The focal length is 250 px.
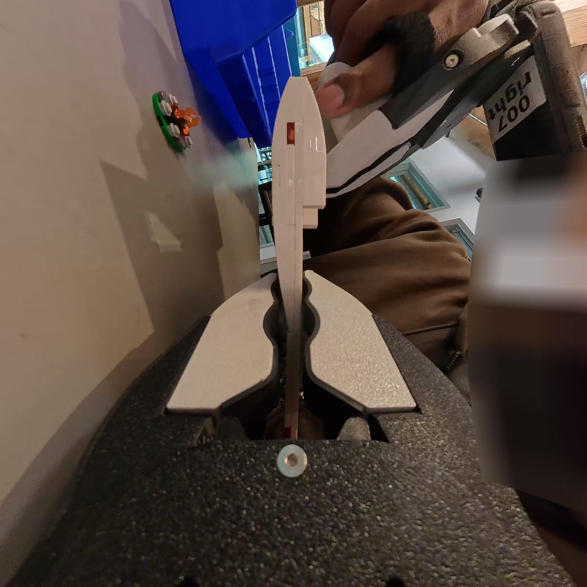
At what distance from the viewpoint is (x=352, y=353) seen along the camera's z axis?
79mm

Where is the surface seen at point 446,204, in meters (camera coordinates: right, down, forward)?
(1.569, -0.910, 2.524)

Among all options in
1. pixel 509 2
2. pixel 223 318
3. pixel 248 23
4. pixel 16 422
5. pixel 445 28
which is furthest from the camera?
pixel 248 23

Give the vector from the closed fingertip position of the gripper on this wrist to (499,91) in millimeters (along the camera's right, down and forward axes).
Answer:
(142, -129, 25)

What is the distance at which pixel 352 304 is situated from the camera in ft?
0.33

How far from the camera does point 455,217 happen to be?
7.796 feet

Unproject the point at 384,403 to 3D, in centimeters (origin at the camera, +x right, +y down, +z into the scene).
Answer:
(2.4, 2.9, 6.4)

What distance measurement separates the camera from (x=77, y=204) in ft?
0.27

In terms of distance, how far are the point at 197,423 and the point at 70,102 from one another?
0.12m

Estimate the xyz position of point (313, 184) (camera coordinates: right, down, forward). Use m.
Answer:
(0.008, -0.045, 0.102)

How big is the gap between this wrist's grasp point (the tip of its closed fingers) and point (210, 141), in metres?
0.20

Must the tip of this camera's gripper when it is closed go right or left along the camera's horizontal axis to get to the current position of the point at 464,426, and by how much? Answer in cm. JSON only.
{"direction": "right", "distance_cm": 4.2}

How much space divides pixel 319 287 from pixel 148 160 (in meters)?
0.11

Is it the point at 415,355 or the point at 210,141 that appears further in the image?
the point at 210,141

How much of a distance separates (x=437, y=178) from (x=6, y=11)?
11.282 ft

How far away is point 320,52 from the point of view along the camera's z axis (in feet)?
15.55

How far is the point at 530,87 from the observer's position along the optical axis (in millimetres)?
151

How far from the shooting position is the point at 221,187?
0.840 feet

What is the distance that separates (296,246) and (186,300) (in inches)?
3.05

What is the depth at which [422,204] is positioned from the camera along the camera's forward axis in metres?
3.52

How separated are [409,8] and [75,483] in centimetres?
23.4

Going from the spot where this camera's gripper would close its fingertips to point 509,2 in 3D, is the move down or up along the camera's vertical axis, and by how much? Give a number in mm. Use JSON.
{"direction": "up", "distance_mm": 166}

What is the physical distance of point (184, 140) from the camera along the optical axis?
16.6 centimetres

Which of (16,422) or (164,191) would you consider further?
(164,191)

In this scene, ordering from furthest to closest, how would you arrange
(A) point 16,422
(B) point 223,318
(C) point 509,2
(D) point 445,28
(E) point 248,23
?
(E) point 248,23, (C) point 509,2, (D) point 445,28, (B) point 223,318, (A) point 16,422

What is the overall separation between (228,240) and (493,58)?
8.49 inches
